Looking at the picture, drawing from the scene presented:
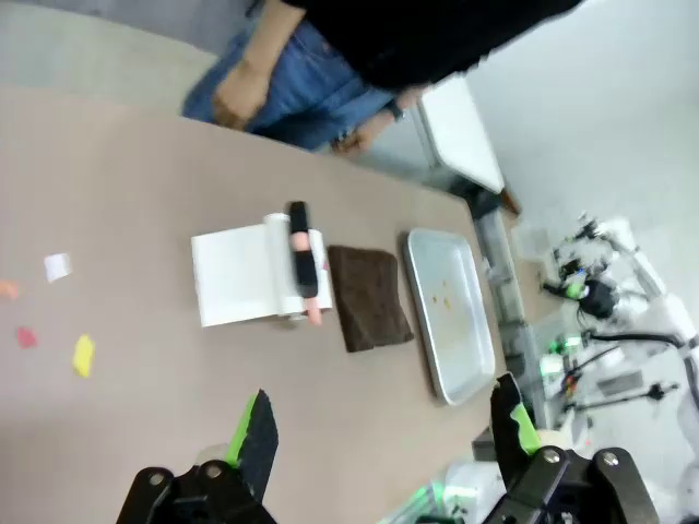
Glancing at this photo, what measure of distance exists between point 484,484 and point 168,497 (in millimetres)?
977

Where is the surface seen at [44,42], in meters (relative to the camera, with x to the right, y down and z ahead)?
(-1.095, -0.811, 0.943)

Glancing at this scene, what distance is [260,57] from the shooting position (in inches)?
23.89

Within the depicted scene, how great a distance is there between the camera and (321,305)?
18.82 inches

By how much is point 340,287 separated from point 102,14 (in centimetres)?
155.6

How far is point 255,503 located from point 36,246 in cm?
34.4

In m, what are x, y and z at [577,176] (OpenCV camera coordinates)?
(2.091, -0.841, 3.170)

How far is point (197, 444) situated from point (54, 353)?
172mm

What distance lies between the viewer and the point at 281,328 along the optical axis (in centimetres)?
49.3

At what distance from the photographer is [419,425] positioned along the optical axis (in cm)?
66.0

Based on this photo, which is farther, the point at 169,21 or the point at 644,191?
the point at 644,191

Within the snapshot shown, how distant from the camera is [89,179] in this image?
0.340 meters

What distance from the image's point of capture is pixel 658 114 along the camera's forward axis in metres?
2.534

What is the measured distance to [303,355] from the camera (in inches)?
20.00

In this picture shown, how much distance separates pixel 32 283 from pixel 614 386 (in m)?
3.018

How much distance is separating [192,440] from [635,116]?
12.693ft

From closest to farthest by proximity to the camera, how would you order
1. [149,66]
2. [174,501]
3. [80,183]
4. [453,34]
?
[174,501] → [80,183] → [453,34] → [149,66]

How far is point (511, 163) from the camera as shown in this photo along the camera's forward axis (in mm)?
3607

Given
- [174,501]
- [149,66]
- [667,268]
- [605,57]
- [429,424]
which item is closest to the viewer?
[174,501]

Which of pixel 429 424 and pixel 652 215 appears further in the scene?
pixel 652 215

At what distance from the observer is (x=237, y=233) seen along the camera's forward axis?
0.427 m

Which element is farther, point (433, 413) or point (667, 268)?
point (667, 268)

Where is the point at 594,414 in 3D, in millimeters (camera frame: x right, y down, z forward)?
(2240, 1337, 2973)
